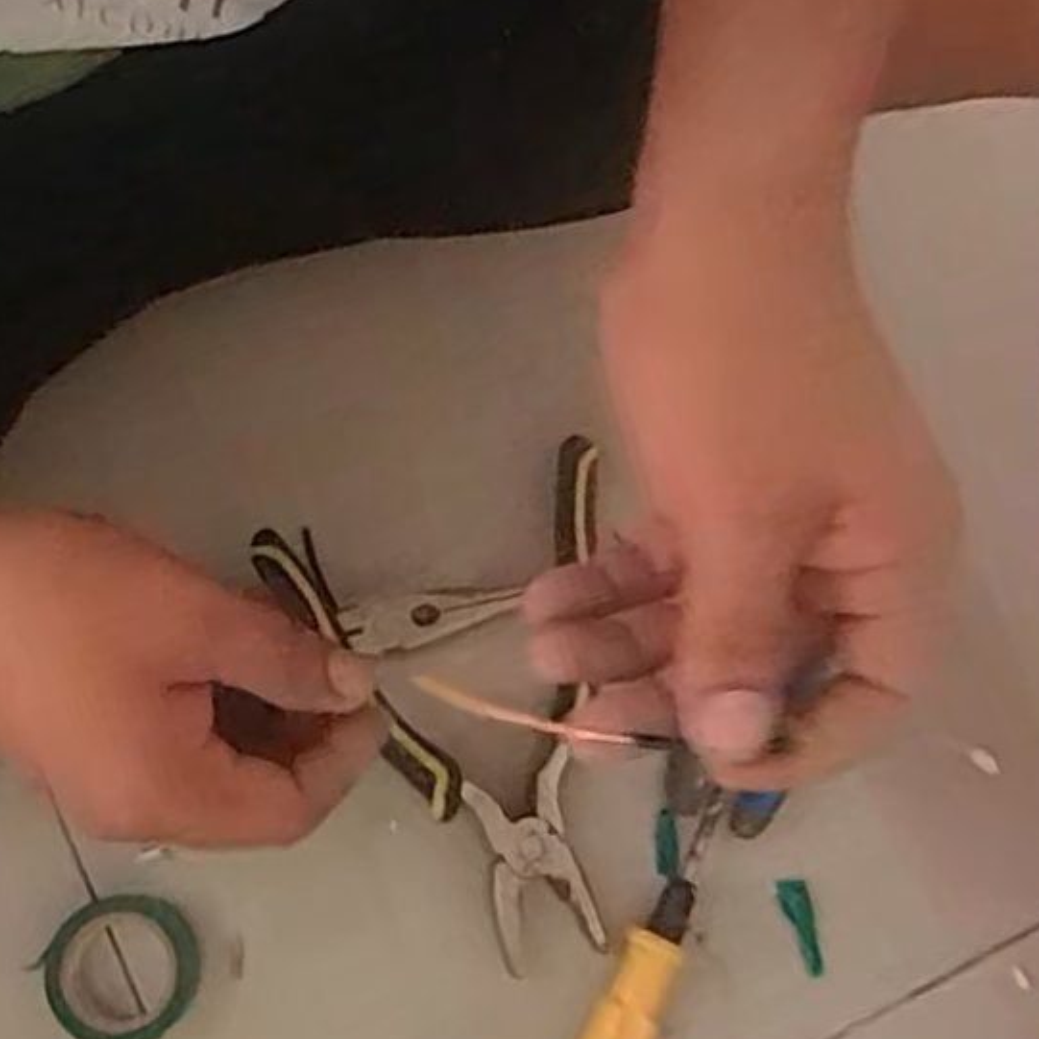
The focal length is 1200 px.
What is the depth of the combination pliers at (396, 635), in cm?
48.4
